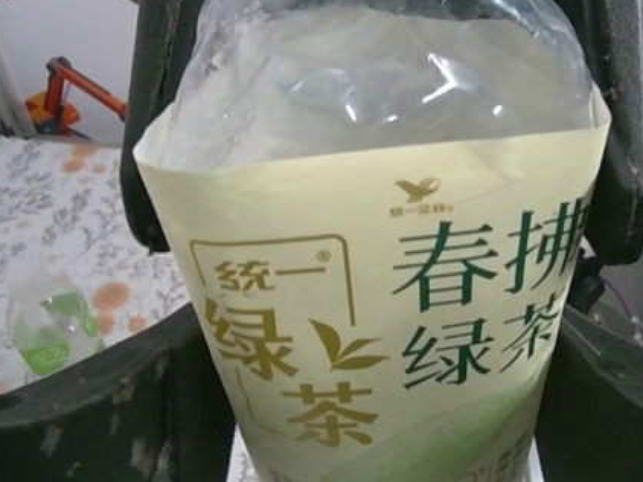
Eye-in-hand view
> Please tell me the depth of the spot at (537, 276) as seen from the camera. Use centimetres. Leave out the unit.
7.8
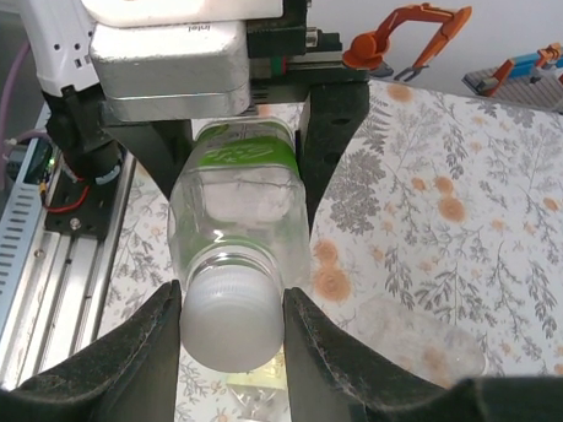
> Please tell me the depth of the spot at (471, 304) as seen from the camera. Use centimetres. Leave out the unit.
60.9
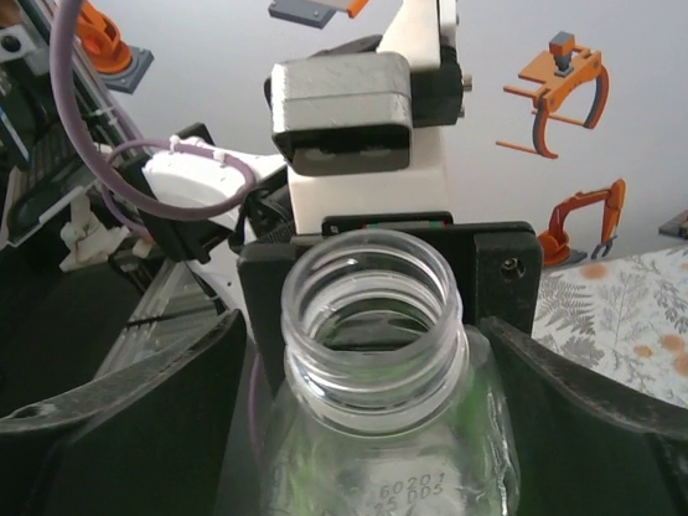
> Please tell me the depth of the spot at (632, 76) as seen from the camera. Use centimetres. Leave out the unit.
67.5
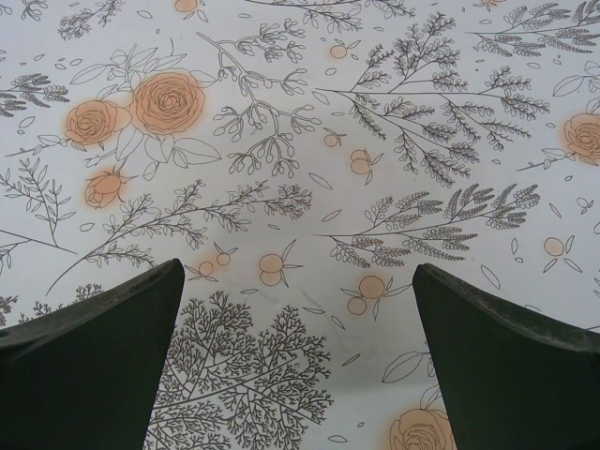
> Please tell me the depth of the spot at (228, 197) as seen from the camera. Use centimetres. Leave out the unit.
18.2
